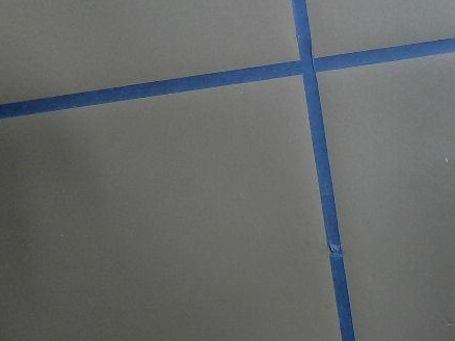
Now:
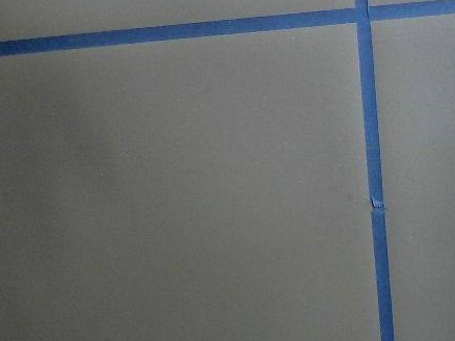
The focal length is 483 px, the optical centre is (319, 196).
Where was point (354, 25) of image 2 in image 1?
[301, 77]
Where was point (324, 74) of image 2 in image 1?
[275, 125]
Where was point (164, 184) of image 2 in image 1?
[124, 241]
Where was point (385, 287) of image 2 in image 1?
[348, 329]
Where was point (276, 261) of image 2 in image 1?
[239, 310]
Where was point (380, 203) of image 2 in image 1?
[338, 247]
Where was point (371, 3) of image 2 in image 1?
[315, 55]
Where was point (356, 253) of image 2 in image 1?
[318, 297]
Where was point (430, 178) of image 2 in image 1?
[385, 219]
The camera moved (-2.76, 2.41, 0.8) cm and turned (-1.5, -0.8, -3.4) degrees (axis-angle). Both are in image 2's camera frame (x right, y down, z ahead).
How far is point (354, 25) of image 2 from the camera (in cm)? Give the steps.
Same point in image 1: (301, 77)
Lens distortion: small
Corrected for the turn = (301, 77) rotated by (1.5, 0.8, 3.4) degrees = (315, 63)
Shift in x = 315 - 354 = -39 px
Pixels from centre = 315 - 319 = -4 px
Depth = (focal length * move right - pixels from centre * move ahead) / shift = (483 * (-2.76) - (-4) * 0.8) / (-39) = (-1333.08 - (-3.2)) / (-39) = -1329.88 / (-39) = 34.1 cm
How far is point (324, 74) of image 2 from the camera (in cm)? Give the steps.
Same point in image 1: (275, 125)
Lens distortion: small
Corrected for the turn = (275, 125) rotated by (1.5, 0.8, 3.4) degrees = (286, 110)
Shift in x = 286 - 324 = -38 px
Pixels from centre = 286 - 319 = -33 px
Depth = (focal length * move right - pixels from centre * move ahead) / shift = (483 * (-2.76) - (-33) * 0.8) / (-38) = (-1333.08 - (-26.4)) / (-38) = -1306.68 / (-38) = 34.4 cm
